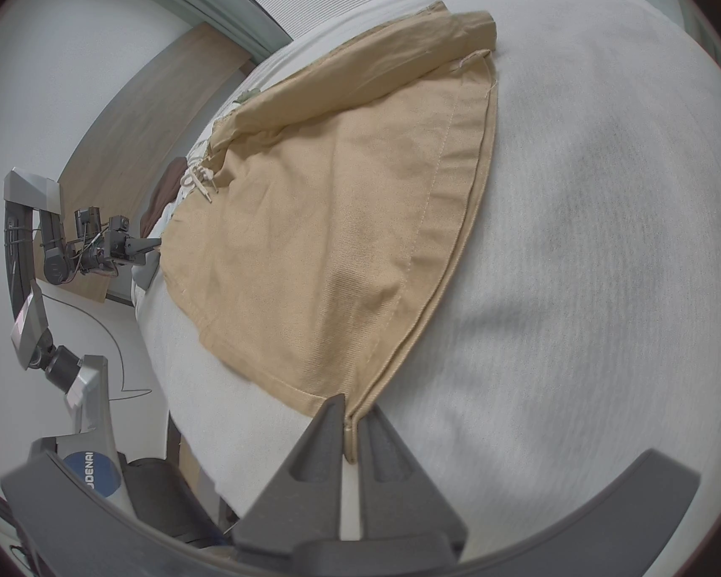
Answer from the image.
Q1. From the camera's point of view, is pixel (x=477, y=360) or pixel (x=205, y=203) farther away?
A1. pixel (x=205, y=203)

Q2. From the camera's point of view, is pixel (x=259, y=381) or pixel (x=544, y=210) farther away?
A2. pixel (x=259, y=381)

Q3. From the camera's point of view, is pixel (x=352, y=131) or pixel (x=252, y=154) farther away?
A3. pixel (x=252, y=154)

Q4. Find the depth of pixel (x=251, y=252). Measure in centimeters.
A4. ~16.5 cm

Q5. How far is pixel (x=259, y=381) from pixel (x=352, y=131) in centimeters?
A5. ~17.6 cm

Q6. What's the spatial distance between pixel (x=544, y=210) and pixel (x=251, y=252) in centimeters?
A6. ~18.8 cm

